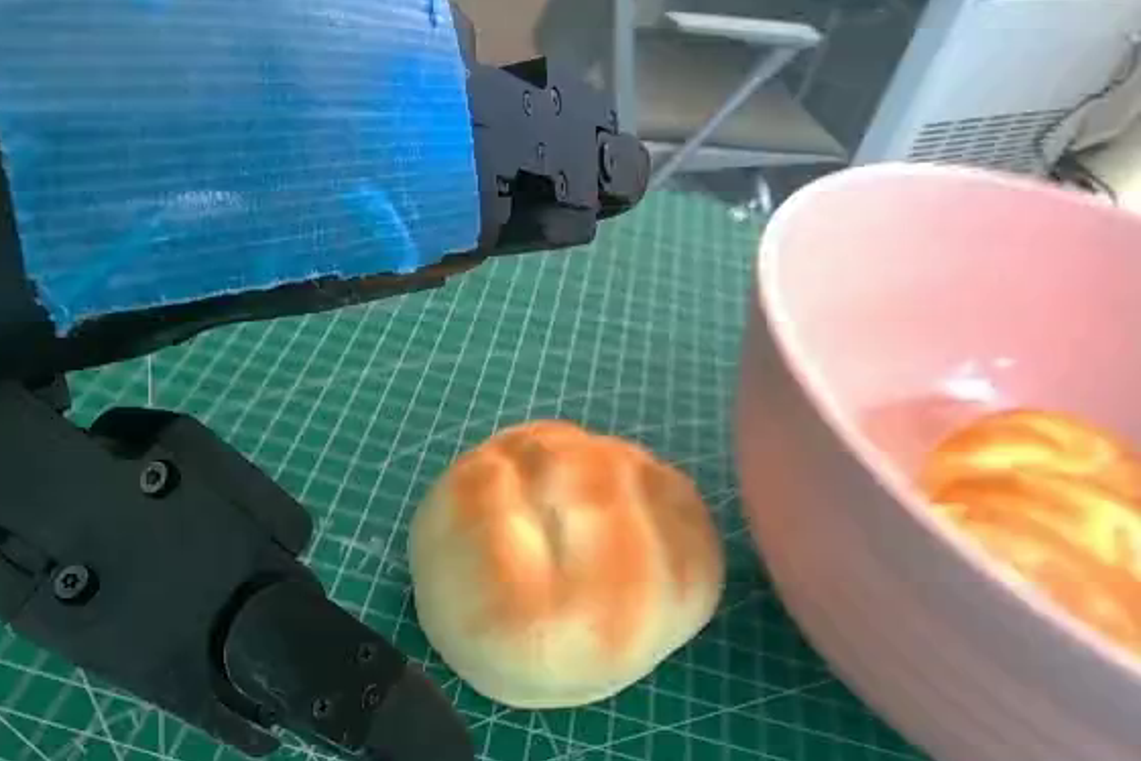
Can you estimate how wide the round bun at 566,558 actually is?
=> 78 mm.
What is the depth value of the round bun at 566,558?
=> 176 mm.
